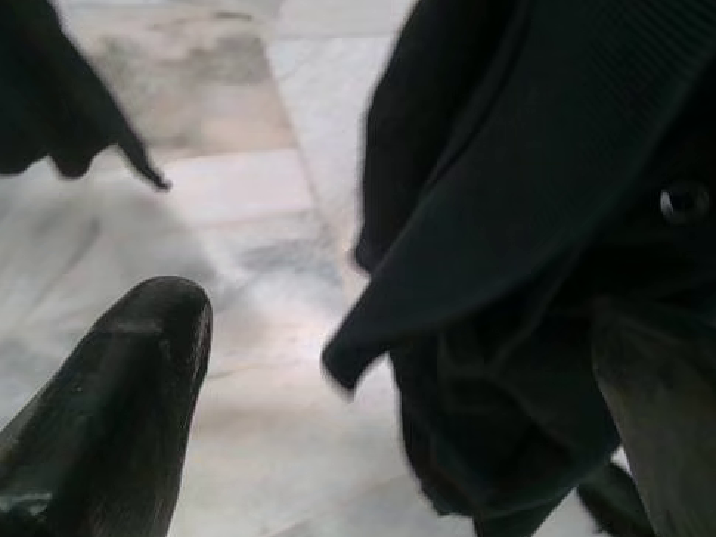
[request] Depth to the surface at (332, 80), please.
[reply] 95.6 centimetres.
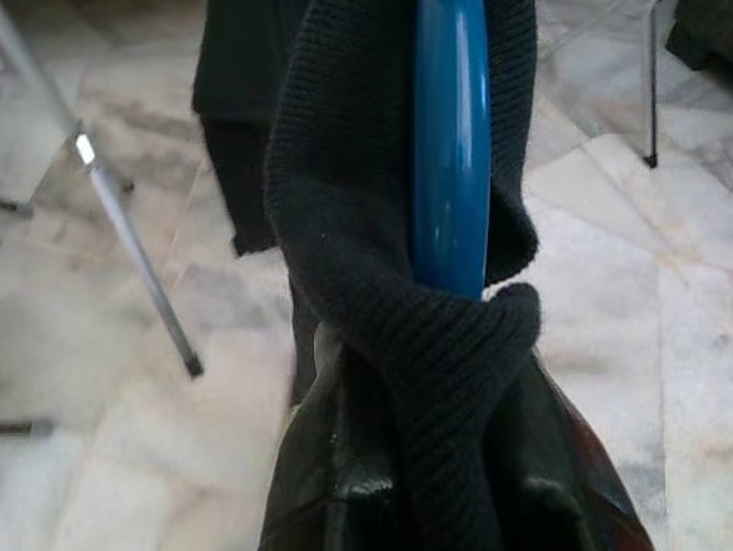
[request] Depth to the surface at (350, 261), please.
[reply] 7.0 centimetres.
